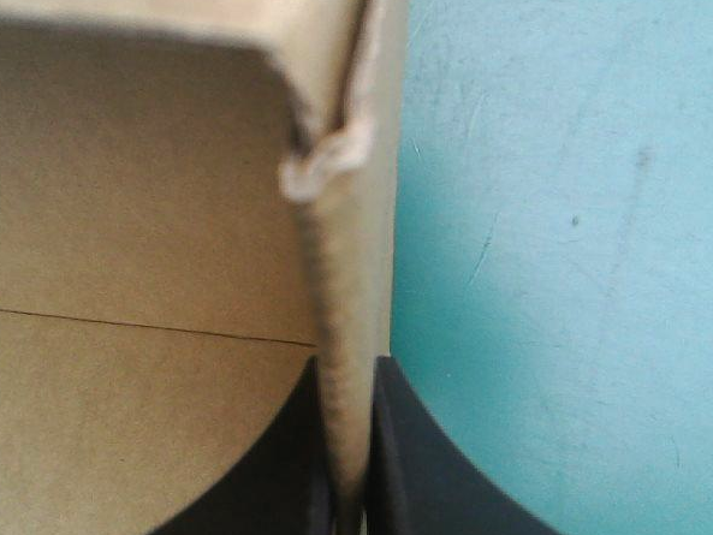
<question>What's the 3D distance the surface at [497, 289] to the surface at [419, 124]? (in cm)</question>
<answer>~8.1 cm.</answer>
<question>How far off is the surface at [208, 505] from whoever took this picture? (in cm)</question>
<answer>~7.1 cm.</answer>
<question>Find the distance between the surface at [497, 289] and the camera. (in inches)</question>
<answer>~10.1 in.</answer>
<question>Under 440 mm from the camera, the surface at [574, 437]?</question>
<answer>Yep.</answer>
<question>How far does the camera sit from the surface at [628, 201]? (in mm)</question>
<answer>~248 mm.</answer>
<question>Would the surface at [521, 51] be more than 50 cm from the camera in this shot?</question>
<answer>Nope.</answer>
